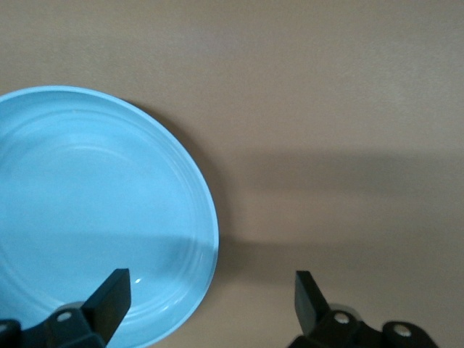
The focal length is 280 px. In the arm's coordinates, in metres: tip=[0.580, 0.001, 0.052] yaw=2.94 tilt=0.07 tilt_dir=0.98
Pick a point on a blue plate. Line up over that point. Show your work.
Blue plate: at (104, 193)
Where the gripper would land: (219, 252)
Error right in the picture ≈ -0.084 m
Error up in the picture ≈ 0.039 m
Picture right, in the arm's axes = (cos(yaw), sin(yaw)) = (cos(2.94), sin(2.94)) = (-0.980, 0.200)
Picture up, in the arm's axes = (-sin(yaw), cos(yaw)) = (-0.200, -0.980)
Move = error right × picture right + error up × picture up = -0.084 × (-0.980, 0.200) + 0.039 × (-0.200, -0.980) = (0.075, -0.055) m
Goal = tip + move = (0.580, 0.001) + (0.075, -0.055) = (0.655, -0.054) m
Distance to move = √(0.075² + (-0.055)²) = 0.093 m
Lined up before moving (within 0.02 m)? 0.093 ≥ 0.02, so no
